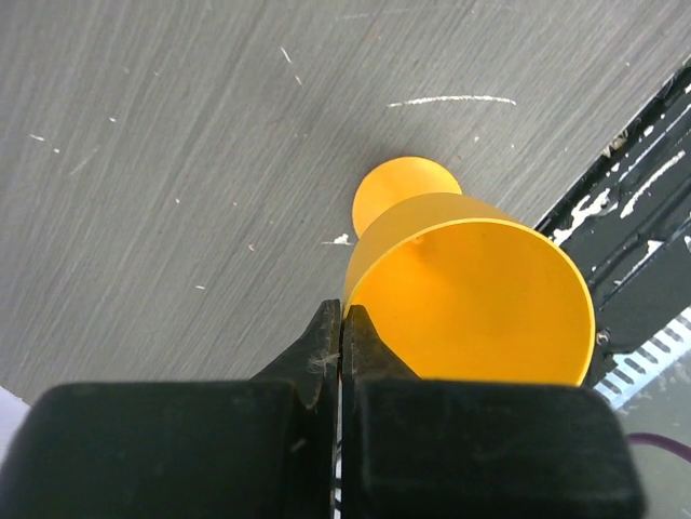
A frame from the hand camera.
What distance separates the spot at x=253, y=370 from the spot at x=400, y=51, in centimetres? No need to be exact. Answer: About 26 centimetres
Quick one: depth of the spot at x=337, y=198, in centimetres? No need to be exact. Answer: About 30 centimetres
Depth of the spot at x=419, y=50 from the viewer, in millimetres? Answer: About 262 millimetres
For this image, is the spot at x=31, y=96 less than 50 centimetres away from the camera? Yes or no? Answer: Yes
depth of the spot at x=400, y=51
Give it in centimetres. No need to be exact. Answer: About 26 centimetres
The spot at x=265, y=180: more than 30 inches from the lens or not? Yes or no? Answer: No
